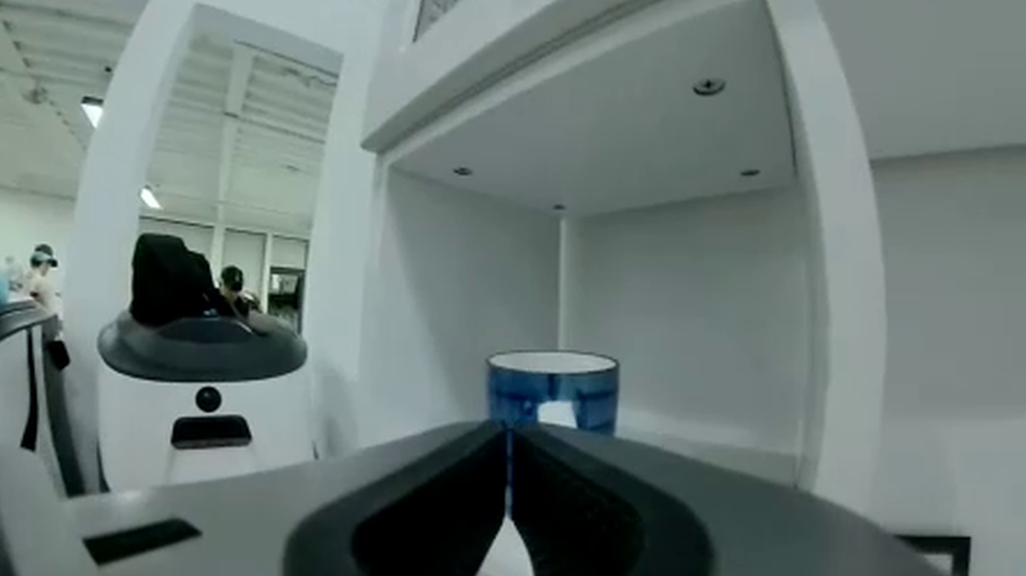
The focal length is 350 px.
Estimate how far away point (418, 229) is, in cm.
27.8
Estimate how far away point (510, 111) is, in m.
0.185
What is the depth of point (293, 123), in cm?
247.4
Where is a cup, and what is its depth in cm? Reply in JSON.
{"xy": [554, 385], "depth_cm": 16.0}
